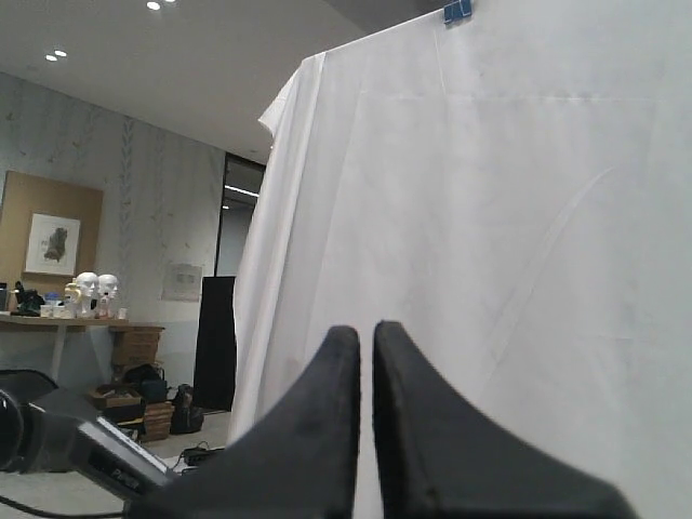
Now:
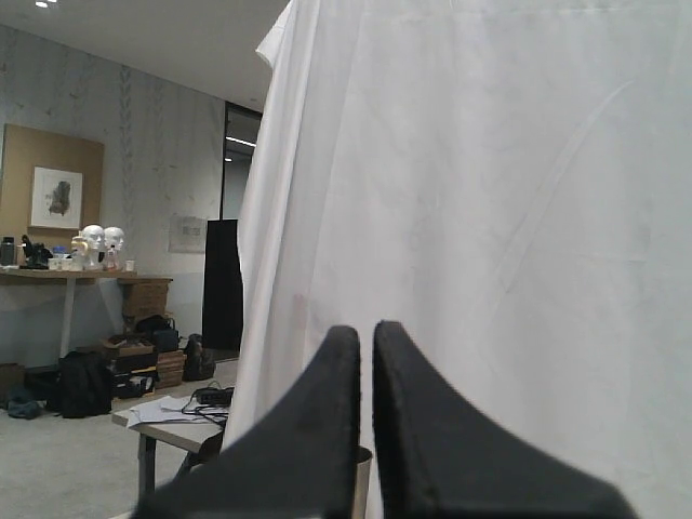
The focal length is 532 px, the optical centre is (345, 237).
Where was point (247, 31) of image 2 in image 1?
[249, 88]
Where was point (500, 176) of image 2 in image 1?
[490, 250]
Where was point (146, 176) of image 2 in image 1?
[143, 224]
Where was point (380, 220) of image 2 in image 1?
[374, 287]
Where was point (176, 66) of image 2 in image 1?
[179, 118]
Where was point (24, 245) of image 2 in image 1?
[17, 292]
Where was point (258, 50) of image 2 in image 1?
[261, 120]
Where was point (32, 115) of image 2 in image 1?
[35, 162]
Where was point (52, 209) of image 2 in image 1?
[48, 255]
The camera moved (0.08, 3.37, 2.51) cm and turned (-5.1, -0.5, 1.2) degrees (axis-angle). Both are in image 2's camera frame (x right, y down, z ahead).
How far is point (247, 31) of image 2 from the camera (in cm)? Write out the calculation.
Match in image 1: (249, 88)
Lens distortion: small
Without the rotation = (249, 88) rotated by (5.1, 0.5, -1.2) degrees = (247, 38)
Disparity in y = 38 - 31 = 7 px, too small to triangulate
Depth: about 409.3 cm
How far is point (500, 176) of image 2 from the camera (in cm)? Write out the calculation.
Match in image 1: (490, 250)
Lens distortion: small
Without the rotation = (490, 250) rotated by (5.1, 0.5, -1.2) degrees = (495, 199)
Disparity in y = 199 - 176 = 23 px
Pixels from centre = 199 - 237 = -38 px
Depth = (focal length * move down - pixels from centre * move ahead) / disparity = (532 * 3.37 - (-38) * 2.51) / 23 = (1792.84 - (-95.38)) / 23 = 1888.22 / 23 = 82.1 cm
